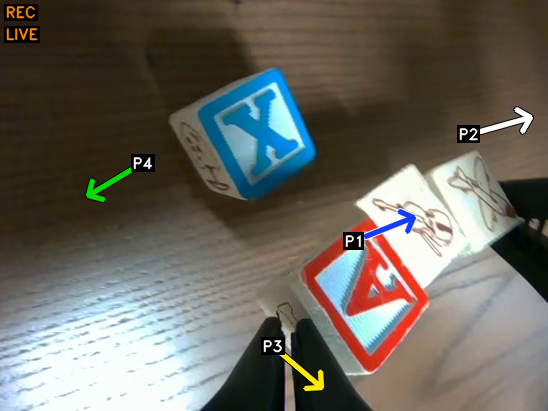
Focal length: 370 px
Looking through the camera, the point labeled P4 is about 11.7 cm away.
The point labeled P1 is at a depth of 11.0 cm.
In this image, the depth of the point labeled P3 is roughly 6.0 cm.
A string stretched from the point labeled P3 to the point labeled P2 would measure 25.3 cm.
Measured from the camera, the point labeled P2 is 23.4 cm away.
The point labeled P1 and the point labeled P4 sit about 10.0 cm from each other.
